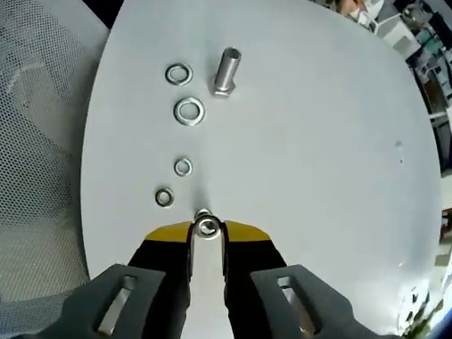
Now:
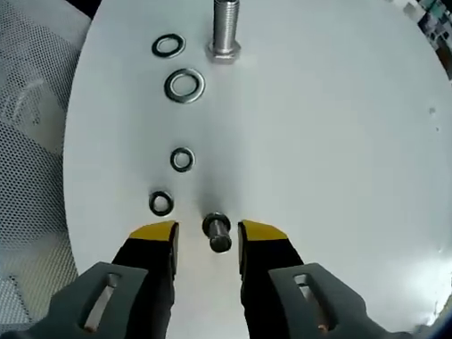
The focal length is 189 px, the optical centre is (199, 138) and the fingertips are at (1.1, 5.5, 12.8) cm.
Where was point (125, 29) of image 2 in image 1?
[141, 50]
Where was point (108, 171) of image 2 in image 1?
[122, 171]
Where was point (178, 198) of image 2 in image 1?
[177, 195]
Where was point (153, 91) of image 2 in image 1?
[163, 112]
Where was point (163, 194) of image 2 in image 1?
[166, 191]
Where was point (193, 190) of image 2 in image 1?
[190, 191]
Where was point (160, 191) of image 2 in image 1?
[163, 189]
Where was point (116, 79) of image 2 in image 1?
[132, 97]
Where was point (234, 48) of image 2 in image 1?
[230, 87]
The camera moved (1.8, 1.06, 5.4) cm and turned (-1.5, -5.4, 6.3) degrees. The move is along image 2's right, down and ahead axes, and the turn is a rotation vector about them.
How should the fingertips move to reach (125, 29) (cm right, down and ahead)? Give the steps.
Match in image 1: (141, 50)
Lens distortion: too large to triangulate
Depth: about 19.7 cm
Right of the camera: about -9.4 cm
Down from the camera: about -13.8 cm
From the fingertips = (right, down, depth) - fingertips = (-9.4, -13.8, 19.7) - (1.1, 5.5, 12.8) = (-10.5, -19.3, 6.9) cm
Between the fingers? no
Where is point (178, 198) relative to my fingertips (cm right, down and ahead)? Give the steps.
Match in image 1: (177, 195)
Lens distortion: small
With the camera's turn undone = (177, 195) rotated by (1.5, 5.4, -6.3) degrees = (201, 190)
Disparity in x = 201 - 178 = 23 px
Pixels from centre = 201 - 199 = 2 px
Depth = (focal length * move right - pixels from centre * move ahead) / disparity = (189 * 1.8 - 2 * 5.4) / 23 = (340.2 - 10.8) / 23 = 329.4 / 23 = 14.3 cm
Right of the camera: about -1.7 cm
Down from the camera: about 4.7 cm
From the fingertips = (right, down, depth) - fingertips = (-1.7, 4.7, 14.3) - (1.1, 5.5, 12.8) = (-2.8, -0.8, 1.5) cm
Between the fingers? no
